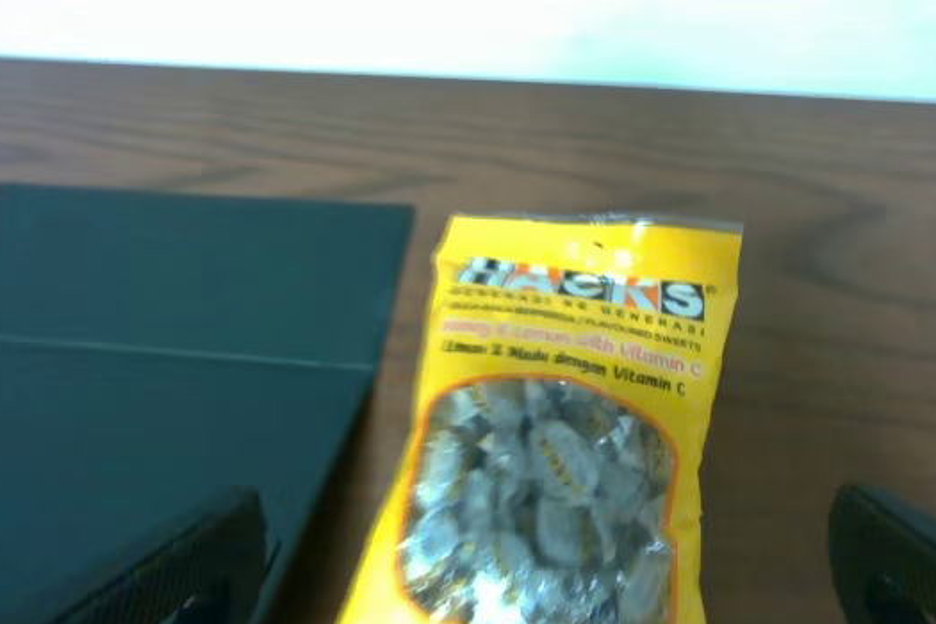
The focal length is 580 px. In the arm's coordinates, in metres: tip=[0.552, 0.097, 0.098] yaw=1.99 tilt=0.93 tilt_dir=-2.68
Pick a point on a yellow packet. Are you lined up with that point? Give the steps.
Yellow packet: pixel (533, 544)
Where the gripper would land, going straight down: (553, 576)
Offset right in the picture ≈ -0.006 m
Offset up in the picture ≈ 0.008 m
Picture right, in the arm's axes = (cos(yaw), sin(yaw)) = (cos(1.99), sin(1.99)) = (-0.407, 0.913)
Picture up, in the arm's axes = (-sin(yaw), cos(yaw)) = (-0.913, -0.407)
Move = offset right × picture right + offset up × picture up = -0.006 × (-0.407, 0.913) + 0.008 × (-0.913, -0.407) = (-0.005, -0.009) m
New position = tip + move = (0.552, 0.097) + (-0.005, -0.009) = (0.547, 0.088) m
Distance to move = √((-0.005)² + (-0.009)²) = 0.010 m
Lined up (within 0.02 m)? 0.010 < 0.02, so yes
